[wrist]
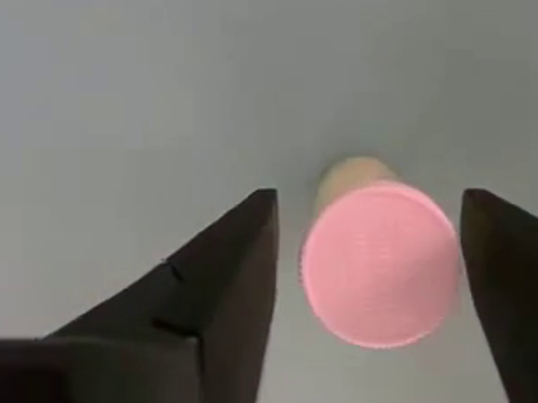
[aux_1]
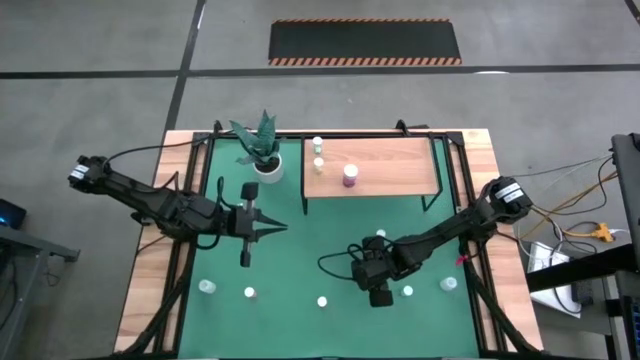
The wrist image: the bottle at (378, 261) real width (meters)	0.024
